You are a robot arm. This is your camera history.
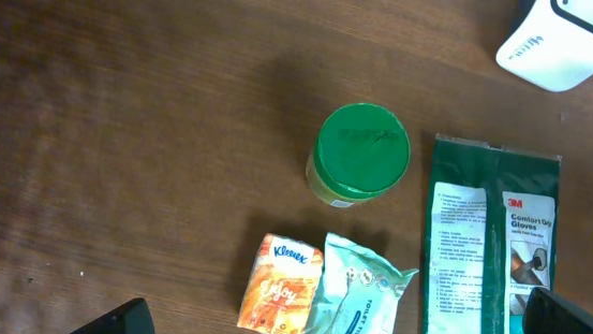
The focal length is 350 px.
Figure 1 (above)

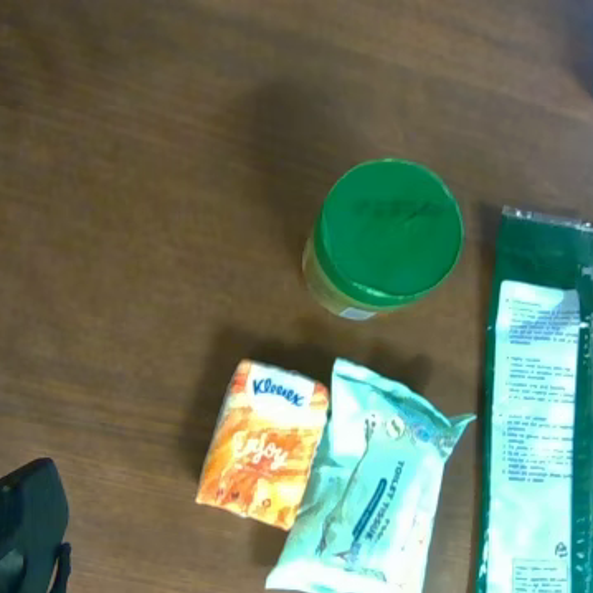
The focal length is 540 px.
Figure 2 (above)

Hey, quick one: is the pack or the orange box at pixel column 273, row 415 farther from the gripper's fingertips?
The pack.
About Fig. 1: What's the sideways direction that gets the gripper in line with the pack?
Right.
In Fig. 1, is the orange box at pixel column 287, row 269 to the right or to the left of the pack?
Left.
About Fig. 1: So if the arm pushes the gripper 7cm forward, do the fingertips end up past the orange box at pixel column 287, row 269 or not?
No.
